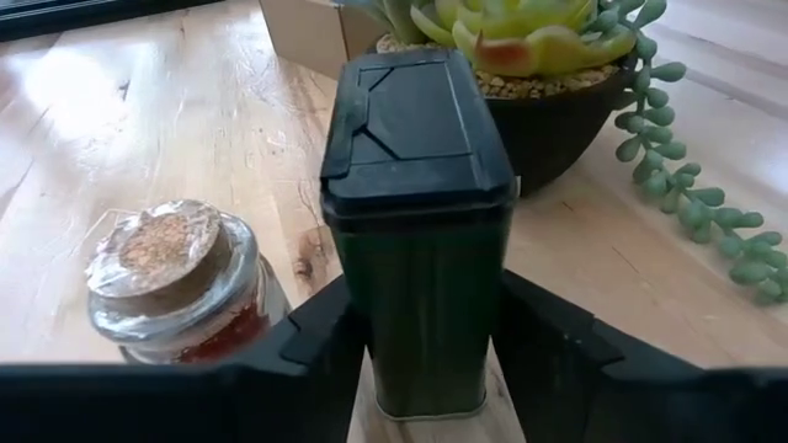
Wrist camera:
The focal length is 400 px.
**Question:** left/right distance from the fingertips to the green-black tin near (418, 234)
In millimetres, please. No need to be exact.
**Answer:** Left by 6 millimeters

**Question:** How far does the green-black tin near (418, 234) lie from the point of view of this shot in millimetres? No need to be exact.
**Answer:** 67 millimeters

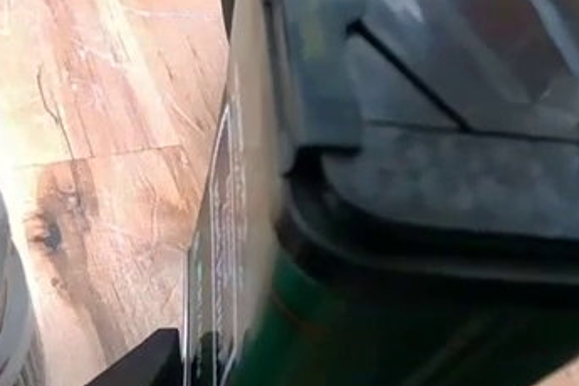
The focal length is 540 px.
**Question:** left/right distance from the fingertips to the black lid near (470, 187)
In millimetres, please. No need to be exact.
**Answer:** Right by 8 millimeters

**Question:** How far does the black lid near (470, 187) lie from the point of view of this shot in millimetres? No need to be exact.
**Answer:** 40 millimeters

